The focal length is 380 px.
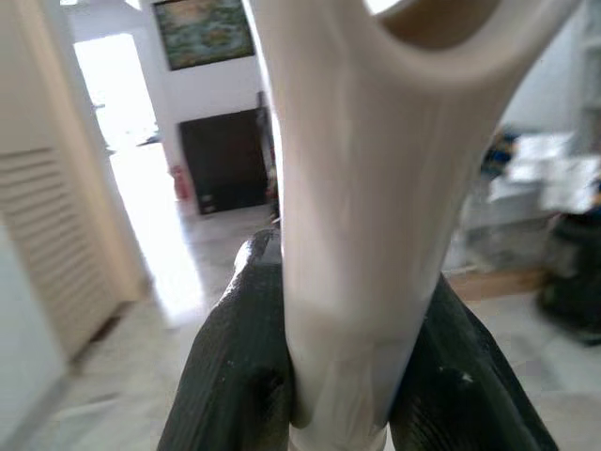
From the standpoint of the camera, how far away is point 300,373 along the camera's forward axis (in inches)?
2.46

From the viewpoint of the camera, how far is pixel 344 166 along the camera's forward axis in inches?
2.23

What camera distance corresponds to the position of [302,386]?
64 mm

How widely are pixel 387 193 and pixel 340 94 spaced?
16 millimetres

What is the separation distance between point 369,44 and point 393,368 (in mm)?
48

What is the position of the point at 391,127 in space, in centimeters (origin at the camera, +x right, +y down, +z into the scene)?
(1.2, -1.3, 5.3)

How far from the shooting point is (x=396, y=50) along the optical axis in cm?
5.0

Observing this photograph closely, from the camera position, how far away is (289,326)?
60 mm

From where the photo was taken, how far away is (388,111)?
52 millimetres

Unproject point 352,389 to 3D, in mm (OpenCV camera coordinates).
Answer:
(8, 27, 63)

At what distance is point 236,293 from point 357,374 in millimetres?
24

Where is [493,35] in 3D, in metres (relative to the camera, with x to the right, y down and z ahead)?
(0.024, -0.024, 0.049)

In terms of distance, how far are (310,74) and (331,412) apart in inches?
2.19

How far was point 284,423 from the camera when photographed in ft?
0.206

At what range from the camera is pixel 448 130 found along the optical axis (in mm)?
54

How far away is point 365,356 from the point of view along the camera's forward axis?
0.192ft

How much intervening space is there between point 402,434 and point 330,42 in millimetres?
62

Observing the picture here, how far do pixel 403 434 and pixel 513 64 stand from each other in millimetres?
59
